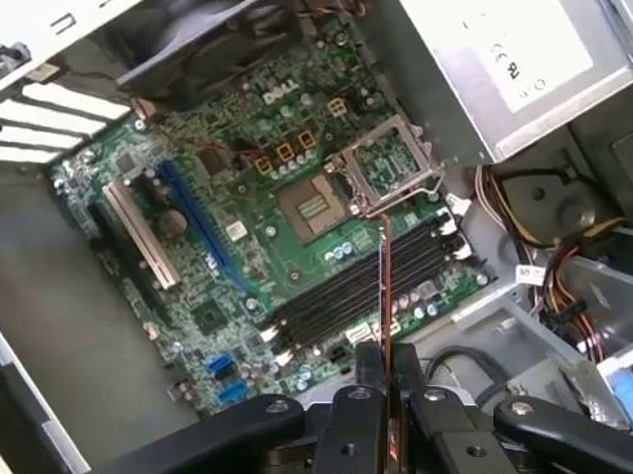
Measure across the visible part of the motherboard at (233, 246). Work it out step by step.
True size ≈ 24.7 cm
Edge pixels: (130, 305), (420, 140)
Size in the image = √((420 − 130)² + (305 − 140)²) = 334 px
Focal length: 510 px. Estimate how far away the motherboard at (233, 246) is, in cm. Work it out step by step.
Depth = focal length × true size / size in the image = 510 × 24.7 / 334 = 37.7 cm
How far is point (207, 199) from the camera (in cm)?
37.8
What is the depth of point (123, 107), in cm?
35.9
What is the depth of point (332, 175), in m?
0.375
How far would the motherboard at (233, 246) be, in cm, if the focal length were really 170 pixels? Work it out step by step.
Depth = focal length × true size / size in the image = 170 × 24.7 / 334 = 12.6 cm
